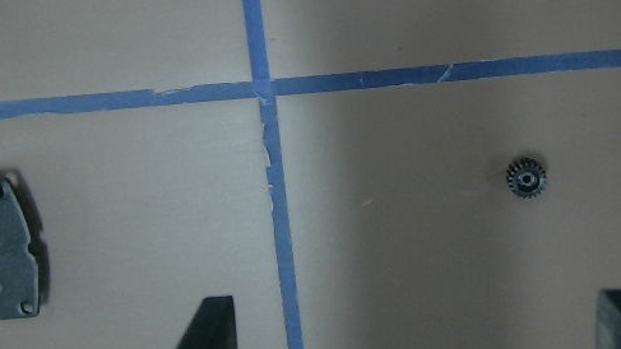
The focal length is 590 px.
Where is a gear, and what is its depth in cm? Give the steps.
Position in the image: (524, 173)
Edges: (506, 178), (546, 178)
Span in pixels = 546 - 506 = 40 px
Real span ≈ 2.2 cm
Distance = focal length * real span / span in pixels = 590 * 2.2 / 40 = 32.5 cm
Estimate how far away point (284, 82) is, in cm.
33.5
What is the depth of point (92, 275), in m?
0.362
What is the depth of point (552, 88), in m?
0.333
